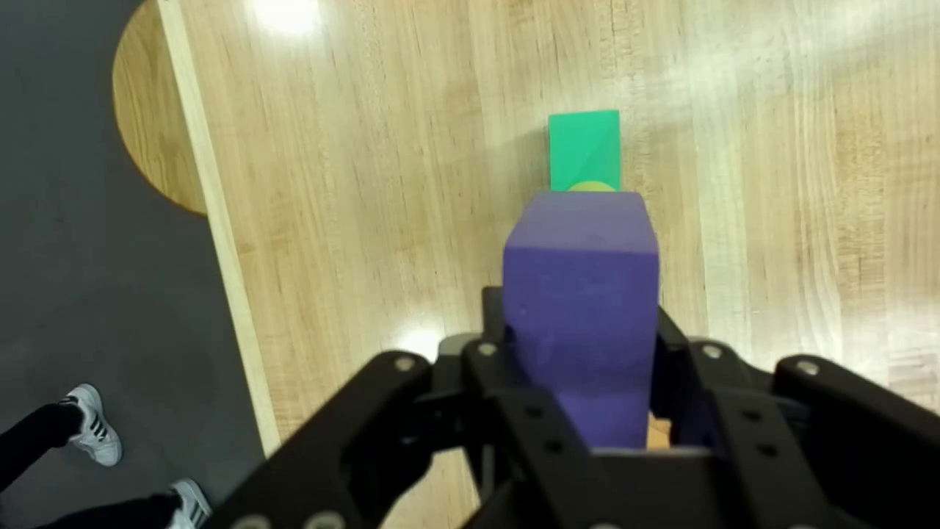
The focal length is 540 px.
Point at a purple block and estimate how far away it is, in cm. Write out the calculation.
Location: (583, 317)
Edge pixels: (504, 317), (657, 321)
Span in pixels = sqrt((657 - 504)^2 + (321 - 317)^2) = 153 px
Actual span ≈ 3.8 cm
Distance = focal length * actual span / span in pixels = 540 * 3.8 / 153 = 13.4 cm
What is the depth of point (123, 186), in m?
1.660
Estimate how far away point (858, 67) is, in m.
0.318
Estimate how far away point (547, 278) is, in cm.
13.5
